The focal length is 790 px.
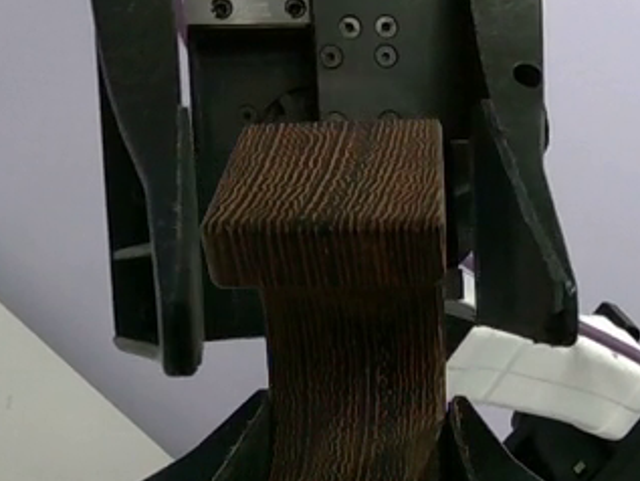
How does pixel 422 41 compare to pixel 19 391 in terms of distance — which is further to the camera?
pixel 19 391

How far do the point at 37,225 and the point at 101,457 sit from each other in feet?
0.910

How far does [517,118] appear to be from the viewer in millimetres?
187

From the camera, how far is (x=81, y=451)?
0.781 meters

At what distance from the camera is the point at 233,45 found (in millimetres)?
231

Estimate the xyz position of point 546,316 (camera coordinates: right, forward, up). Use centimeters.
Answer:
(4.4, 15.0, -1.5)

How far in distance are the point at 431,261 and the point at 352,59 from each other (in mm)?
131

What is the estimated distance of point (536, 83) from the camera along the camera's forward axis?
0.655 feet

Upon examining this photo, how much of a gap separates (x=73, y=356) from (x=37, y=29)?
35.8 centimetres

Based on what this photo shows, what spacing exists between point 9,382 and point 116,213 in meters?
0.651

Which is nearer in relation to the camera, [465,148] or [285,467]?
[285,467]

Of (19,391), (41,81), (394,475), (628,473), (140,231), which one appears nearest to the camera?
(394,475)

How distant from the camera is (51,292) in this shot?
91.9 centimetres

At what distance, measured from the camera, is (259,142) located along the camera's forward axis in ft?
0.375

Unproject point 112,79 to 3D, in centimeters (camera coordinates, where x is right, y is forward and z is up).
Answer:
(-4.7, 18.8, 3.6)

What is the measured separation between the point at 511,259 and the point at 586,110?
72.3 centimetres

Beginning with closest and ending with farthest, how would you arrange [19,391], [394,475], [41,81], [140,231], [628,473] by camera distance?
[394,475]
[140,231]
[628,473]
[19,391]
[41,81]

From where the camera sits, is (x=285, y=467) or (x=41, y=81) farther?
(x=41, y=81)

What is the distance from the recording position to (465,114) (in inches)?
8.64

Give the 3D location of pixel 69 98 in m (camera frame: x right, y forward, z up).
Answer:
(-0.265, 0.884, 0.150)

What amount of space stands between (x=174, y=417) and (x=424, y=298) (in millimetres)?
844

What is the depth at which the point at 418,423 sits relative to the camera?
0.112 meters

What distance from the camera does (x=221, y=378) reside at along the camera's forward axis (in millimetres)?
899
